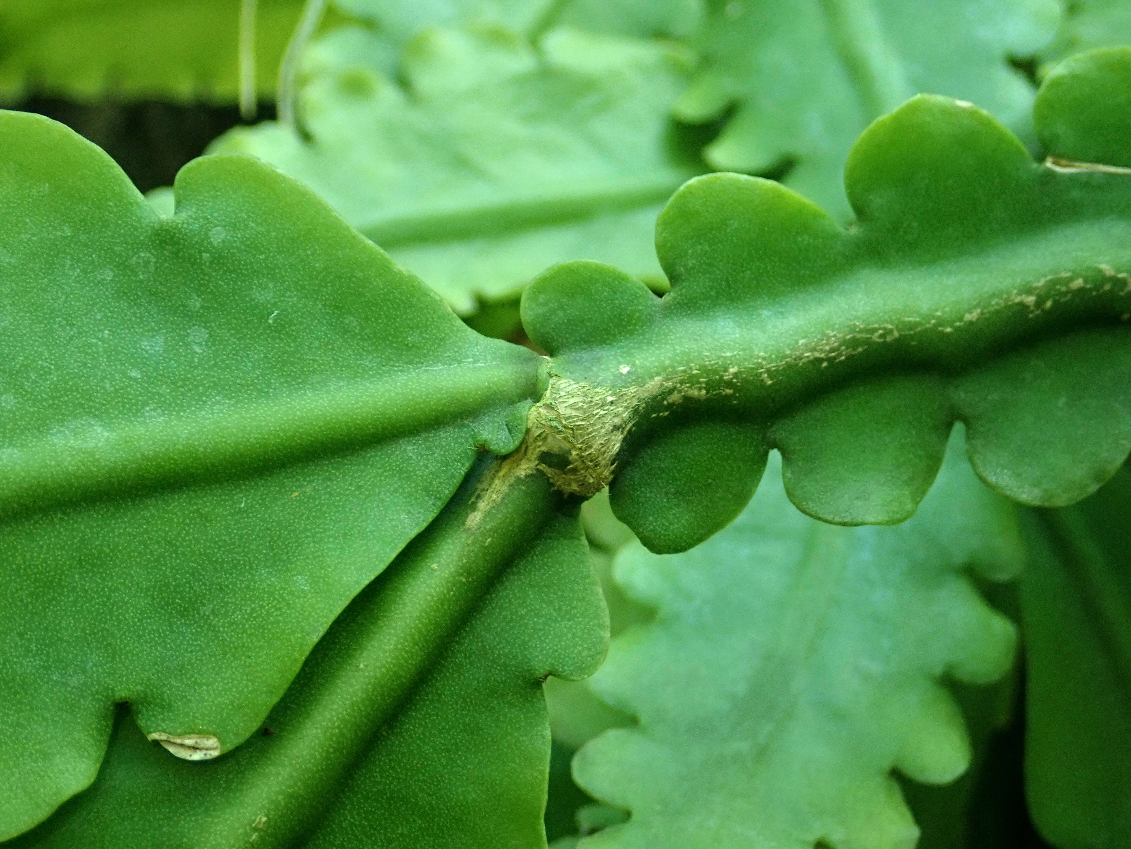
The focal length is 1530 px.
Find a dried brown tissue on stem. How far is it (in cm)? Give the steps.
Location: (569, 438)
Edges: (467, 520), (664, 379)
Apparent size = √((664 - 467)² + (520 - 379)²) = 242 px
Actual size ≈ 2.8 cm
Distance from the camera = focal length × actual size / apparent size = 1530 × 2.8 / 242 = 17.7 cm
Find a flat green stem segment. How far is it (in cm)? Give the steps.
Location: (472, 139)
Edges: (224, 136), (703, 167)
Apparent size = √((703 - 224)² + (167 - 136)²) = 480 px
Actual size ≈ 7.8 cm
Distance from the camera = focal length × actual size / apparent size = 1530 × 7.8 / 480 = 24.9 cm
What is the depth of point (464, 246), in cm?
24.7
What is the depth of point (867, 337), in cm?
18.3
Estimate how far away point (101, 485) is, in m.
0.17
